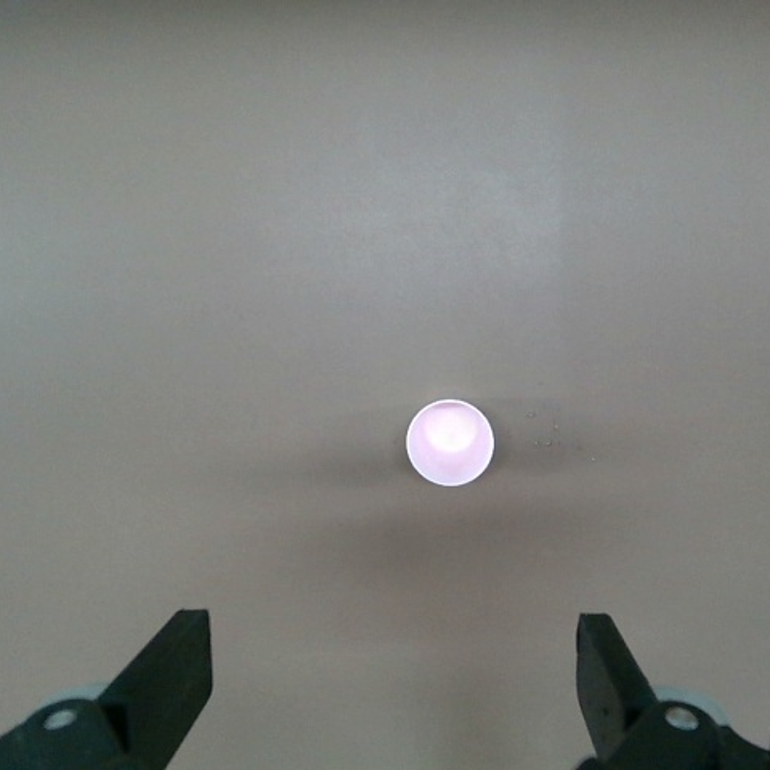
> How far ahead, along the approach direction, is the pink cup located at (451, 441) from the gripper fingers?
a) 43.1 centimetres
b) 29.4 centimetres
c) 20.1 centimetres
a)
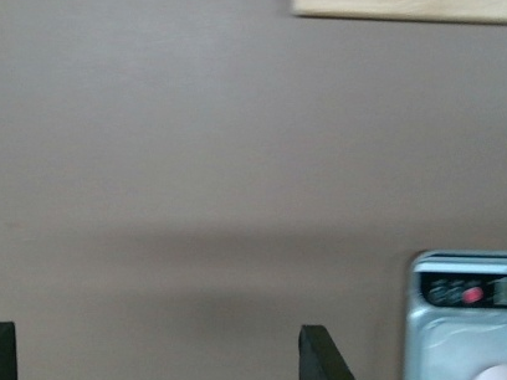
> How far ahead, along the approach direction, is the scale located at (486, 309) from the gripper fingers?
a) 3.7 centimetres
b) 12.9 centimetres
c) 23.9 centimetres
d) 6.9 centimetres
c)
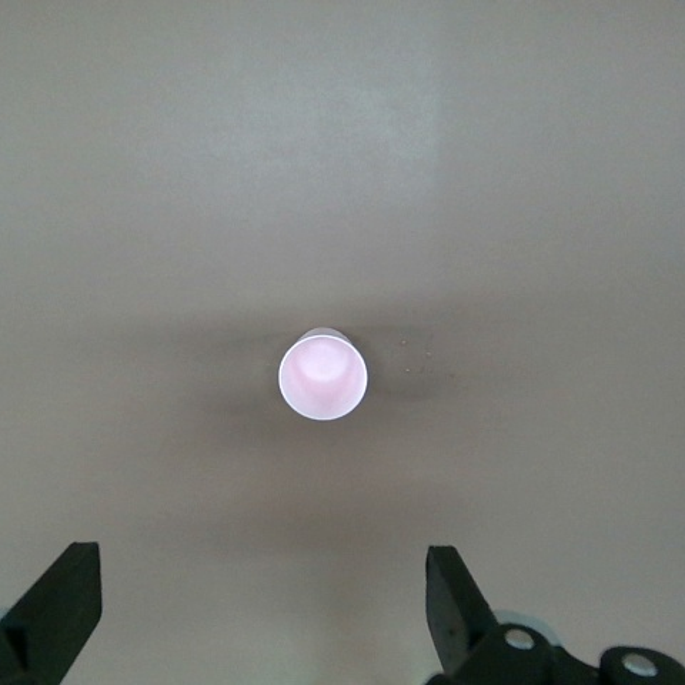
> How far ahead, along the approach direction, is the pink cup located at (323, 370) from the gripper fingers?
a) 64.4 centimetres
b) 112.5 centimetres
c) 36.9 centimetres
c)
